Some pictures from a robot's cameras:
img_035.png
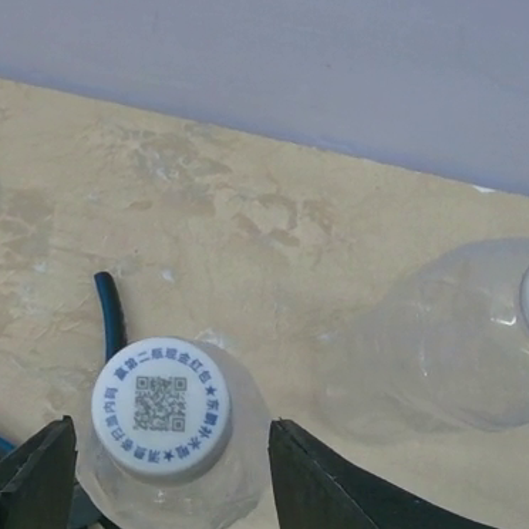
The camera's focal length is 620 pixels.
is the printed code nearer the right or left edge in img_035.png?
left
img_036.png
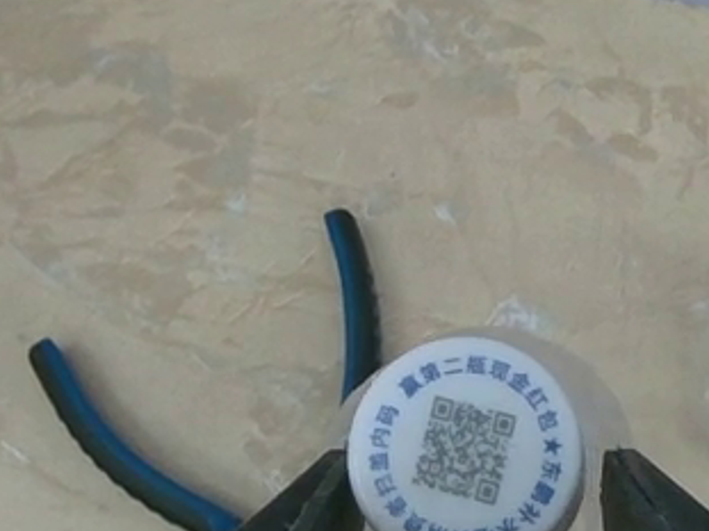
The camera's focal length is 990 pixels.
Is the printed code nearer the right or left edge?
right
